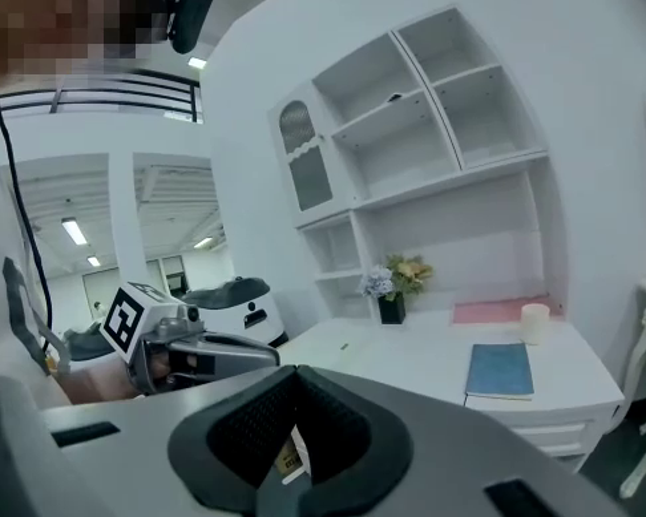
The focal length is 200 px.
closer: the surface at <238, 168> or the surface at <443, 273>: The surface at <443, 273>.
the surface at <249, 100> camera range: 131.1 cm.
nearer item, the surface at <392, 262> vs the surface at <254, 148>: The surface at <392, 262>.
